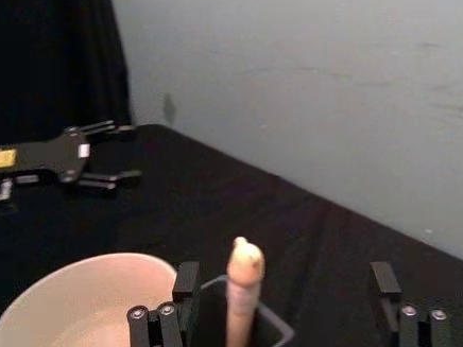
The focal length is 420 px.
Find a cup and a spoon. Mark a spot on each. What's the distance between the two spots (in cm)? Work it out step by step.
Cup: at (71, 335), depth ≈ 34.2 cm
Spoon: at (243, 297), depth ≈ 21.2 cm
Gap in the image plane ≈ 16.9 cm
Depth gap = 34.2 − 21.2 = 13.0 cm
Straight-line distance = √(gap in the image plane² + depth gap²) = √(16.9² + 13.0²) = 21.3 cm
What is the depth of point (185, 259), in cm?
48.2
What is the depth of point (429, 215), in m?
0.47
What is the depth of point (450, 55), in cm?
39.7
